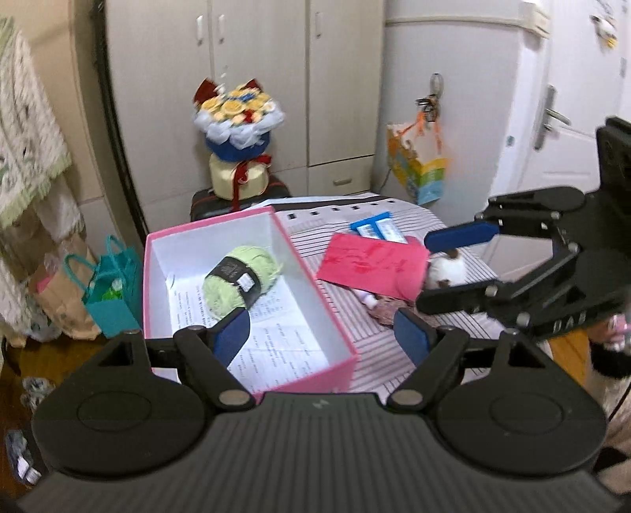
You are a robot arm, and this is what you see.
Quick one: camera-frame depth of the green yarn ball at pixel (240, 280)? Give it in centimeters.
39.3
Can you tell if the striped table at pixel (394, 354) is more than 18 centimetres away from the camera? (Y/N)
Y
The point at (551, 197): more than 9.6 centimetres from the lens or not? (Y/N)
Y
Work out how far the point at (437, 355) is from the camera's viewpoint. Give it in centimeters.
7.9
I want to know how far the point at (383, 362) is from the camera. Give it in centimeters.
37.3
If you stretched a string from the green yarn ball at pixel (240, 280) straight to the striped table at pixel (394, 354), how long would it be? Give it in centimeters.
23.8
